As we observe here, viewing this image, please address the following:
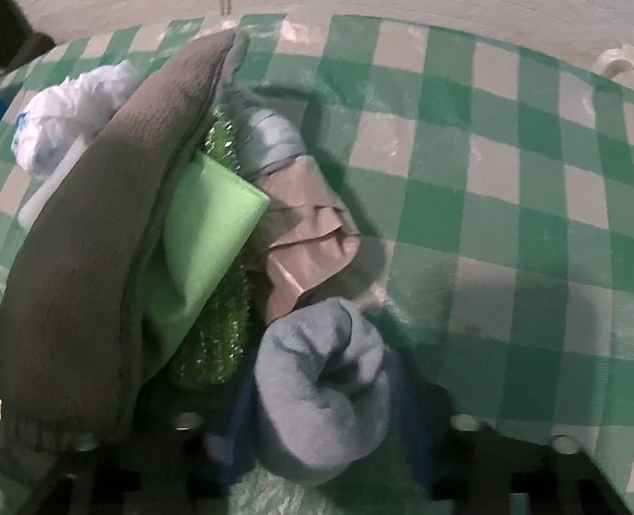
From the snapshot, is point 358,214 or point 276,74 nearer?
point 358,214

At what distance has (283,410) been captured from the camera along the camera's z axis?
0.084 meters

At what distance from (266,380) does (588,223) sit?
0.178 m

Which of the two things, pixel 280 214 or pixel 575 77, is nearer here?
pixel 280 214

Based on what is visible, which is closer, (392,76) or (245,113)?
(245,113)

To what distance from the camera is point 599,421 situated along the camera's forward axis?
11.2cm

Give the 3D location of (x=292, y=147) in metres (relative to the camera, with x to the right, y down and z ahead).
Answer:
(-0.009, -0.043, 0.131)

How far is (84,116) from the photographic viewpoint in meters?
0.153

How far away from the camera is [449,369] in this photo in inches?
5.31

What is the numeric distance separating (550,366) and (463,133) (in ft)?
0.414

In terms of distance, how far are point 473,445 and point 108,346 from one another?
0.326 ft

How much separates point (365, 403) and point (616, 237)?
6.57 inches

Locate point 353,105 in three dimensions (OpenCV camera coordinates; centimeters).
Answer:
(1.9, -8.3, 17.7)

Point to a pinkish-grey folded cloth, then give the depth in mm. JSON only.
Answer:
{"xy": [311, 242], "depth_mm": 127}

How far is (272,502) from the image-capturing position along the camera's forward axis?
11.7cm

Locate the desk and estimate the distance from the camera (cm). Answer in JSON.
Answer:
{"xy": [540, 219], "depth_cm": 15.1}

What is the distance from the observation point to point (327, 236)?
12.8 centimetres

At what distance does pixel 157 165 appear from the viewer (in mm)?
98

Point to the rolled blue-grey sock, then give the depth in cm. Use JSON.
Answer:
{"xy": [322, 400], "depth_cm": 8.6}

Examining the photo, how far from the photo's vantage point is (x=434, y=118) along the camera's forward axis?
0.172 m
